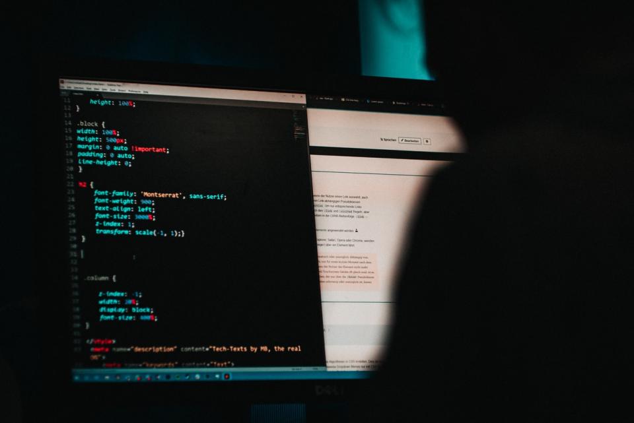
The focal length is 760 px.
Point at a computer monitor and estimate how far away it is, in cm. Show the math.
Pixel: (234, 224)
Endpoints: (63, 270), (462, 151)
Apparent span = √((462 - 63)² + (270 - 151)²) = 416 px
Physical span ≈ 41.0 cm
Depth = focal length × physical span / apparent span = 760 × 41.0 / 416 = 74.9 cm
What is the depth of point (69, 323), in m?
0.692
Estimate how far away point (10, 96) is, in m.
0.877
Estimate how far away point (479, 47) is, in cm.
71.9
